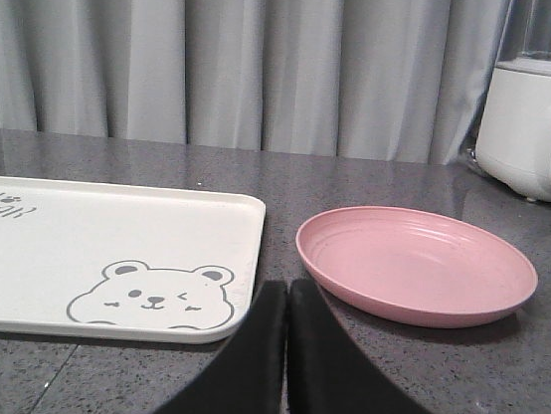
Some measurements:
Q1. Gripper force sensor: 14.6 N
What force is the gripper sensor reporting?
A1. The gripper sensor is reporting 14.6 N.

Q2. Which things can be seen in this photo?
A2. Pink plate, white tray, white appliance, curtain, dark gripper

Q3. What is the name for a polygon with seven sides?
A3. A polygon with seven sides is called a heptagon.

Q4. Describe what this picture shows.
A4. A white tray with a bear drawing and a pink plate sit on a dark speckled surface in front of a grey curtain, with a white object at the right edge and a dark gripper at the bottom.

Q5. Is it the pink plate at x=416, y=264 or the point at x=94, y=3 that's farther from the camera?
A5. It's the point at x=94, y=3.

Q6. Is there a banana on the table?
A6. No, there isn't

